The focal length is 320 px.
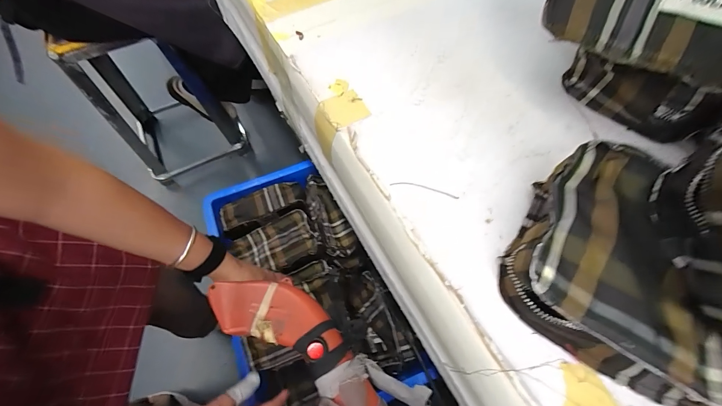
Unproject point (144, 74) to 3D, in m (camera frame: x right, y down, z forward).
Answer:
(-0.810, -0.482, 1.180)

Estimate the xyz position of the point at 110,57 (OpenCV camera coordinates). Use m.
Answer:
(-0.891, -0.516, 1.121)

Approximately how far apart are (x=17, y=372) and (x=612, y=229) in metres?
0.635

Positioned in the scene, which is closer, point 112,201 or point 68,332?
point 112,201

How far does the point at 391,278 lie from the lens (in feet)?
1.172

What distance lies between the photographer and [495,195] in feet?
0.892

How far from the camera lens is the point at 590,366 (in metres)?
0.210

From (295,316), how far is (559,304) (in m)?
0.225

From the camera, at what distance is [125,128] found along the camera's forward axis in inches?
40.37

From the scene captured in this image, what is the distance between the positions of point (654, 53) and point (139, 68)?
4.690ft

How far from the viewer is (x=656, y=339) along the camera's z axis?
177 mm

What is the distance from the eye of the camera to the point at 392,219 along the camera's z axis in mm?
267

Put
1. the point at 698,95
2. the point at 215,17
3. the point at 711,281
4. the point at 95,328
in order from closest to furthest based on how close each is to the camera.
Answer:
the point at 711,281
the point at 698,95
the point at 95,328
the point at 215,17

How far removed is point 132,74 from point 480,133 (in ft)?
4.521

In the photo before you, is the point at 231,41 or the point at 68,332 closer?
the point at 68,332

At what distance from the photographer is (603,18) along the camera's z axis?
238mm

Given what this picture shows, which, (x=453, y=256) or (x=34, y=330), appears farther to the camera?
(x=34, y=330)

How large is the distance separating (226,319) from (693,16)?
1.480 feet

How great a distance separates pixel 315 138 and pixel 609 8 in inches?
11.64

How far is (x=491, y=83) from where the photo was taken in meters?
0.335

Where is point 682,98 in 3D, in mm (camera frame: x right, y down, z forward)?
(257, -84, 253)

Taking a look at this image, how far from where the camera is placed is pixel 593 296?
181 mm

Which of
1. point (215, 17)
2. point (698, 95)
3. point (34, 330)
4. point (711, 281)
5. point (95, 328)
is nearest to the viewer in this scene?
point (711, 281)
